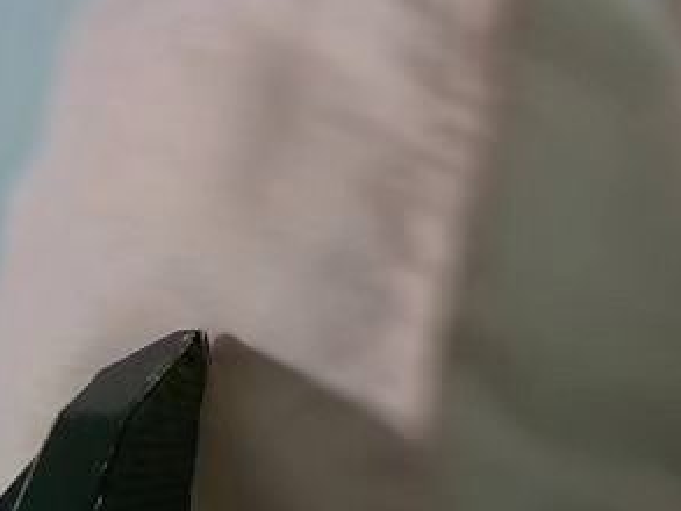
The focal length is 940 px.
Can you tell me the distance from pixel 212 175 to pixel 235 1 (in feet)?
0.09

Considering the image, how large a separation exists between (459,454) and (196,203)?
0.146 feet

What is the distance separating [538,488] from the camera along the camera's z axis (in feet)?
0.36

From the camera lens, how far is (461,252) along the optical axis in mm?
114

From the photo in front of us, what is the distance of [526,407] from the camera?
0.11 meters

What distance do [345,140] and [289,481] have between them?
43 millimetres

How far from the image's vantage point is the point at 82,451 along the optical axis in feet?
0.28

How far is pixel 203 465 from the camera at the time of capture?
107 mm

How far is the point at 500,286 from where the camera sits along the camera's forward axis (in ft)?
0.38

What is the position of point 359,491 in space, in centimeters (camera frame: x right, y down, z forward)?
(0.2, 2.7, 10.6)

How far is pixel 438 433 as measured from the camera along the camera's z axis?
0.355ft

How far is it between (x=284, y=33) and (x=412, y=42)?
0.02 m

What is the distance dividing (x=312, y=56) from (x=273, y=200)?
2.2 centimetres

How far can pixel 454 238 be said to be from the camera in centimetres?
11.5

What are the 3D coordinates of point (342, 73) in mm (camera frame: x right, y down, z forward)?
(0, -24, 124)

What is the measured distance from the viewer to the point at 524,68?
0.407 ft

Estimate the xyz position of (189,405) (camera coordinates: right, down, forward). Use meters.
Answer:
(-0.015, 0.015, 0.099)

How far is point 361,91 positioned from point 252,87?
0.01 metres
